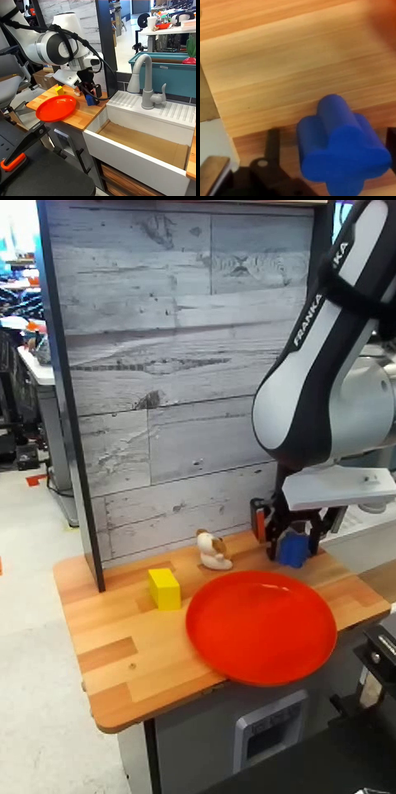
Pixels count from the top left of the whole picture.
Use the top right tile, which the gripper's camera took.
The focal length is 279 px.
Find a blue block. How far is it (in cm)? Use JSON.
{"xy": [342, 155], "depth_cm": 13.0}
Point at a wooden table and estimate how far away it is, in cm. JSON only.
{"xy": [289, 67], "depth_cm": 15.0}
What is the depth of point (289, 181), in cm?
9.8
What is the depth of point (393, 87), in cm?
15.5
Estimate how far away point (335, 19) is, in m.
0.140
